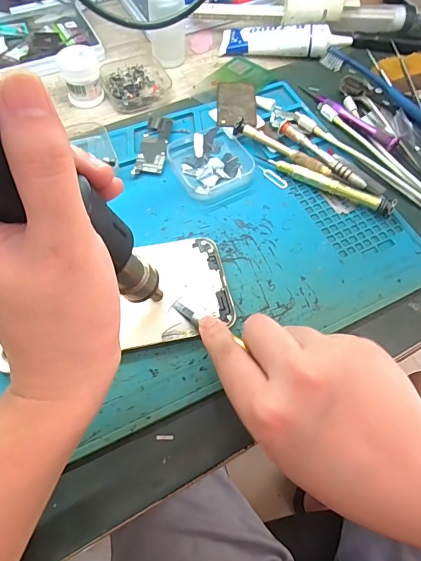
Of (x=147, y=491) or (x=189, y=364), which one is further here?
(x=189, y=364)

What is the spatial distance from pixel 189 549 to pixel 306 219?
1.105ft

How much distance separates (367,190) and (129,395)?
0.258 meters

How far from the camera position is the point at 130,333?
27.2 cm

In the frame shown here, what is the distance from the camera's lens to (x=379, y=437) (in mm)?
176

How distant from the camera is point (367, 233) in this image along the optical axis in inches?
12.98

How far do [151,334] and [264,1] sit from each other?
1.337ft

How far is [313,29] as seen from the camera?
415 mm

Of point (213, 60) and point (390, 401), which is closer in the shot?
point (390, 401)

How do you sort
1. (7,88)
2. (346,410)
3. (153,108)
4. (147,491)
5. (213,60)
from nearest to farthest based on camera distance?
(7,88), (346,410), (147,491), (153,108), (213,60)

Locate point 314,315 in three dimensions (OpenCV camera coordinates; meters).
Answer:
(0.075, 0.025, 0.290)

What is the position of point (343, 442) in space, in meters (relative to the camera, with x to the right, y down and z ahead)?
(0.058, 0.071, 0.177)

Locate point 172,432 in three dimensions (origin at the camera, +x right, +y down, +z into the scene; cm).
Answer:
(-2.4, 9.5, 25.1)

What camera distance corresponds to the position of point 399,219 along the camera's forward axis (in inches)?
13.17

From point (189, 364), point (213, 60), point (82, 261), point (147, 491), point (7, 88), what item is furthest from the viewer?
point (213, 60)

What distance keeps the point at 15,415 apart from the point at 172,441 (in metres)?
0.110

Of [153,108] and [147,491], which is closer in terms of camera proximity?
[147,491]

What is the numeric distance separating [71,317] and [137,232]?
0.544 feet

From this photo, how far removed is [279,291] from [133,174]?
158 mm

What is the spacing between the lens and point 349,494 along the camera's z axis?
17.9 cm

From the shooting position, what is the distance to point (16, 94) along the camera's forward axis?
13.4 cm

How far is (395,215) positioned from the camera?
33.6cm

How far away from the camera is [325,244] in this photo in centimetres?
32.2
